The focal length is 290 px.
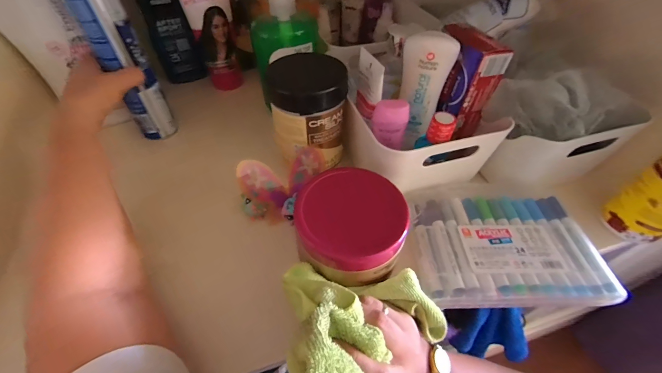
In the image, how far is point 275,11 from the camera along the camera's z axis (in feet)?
1.32

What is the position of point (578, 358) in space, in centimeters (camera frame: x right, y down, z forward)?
(83.7, 58.2, 99.1)

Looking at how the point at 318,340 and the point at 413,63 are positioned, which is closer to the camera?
the point at 318,340

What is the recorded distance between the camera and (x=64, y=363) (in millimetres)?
188

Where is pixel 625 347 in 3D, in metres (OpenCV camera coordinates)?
(0.882, 0.482, 0.876)

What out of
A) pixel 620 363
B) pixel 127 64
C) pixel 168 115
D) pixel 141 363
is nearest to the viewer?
pixel 141 363

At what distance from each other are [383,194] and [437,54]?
6.49 inches

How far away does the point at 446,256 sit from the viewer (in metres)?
0.30

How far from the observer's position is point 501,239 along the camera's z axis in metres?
0.31

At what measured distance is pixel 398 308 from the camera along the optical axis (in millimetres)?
259

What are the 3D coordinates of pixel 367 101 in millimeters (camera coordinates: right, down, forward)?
(42, -100, 342)

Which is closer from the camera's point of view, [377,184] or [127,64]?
[377,184]

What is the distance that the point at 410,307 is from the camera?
0.26m

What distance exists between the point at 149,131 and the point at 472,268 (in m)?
0.47

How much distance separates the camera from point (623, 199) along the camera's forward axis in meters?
0.33

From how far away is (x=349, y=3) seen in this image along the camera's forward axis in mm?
576

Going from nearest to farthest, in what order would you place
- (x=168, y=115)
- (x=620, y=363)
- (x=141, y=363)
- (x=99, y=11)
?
(x=141, y=363), (x=99, y=11), (x=168, y=115), (x=620, y=363)

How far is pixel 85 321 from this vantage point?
8.05 inches

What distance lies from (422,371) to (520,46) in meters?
0.40

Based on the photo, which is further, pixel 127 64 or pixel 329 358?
pixel 127 64

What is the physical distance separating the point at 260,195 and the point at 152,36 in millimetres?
382

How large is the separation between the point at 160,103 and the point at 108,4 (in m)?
0.13

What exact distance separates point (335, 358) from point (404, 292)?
116 mm
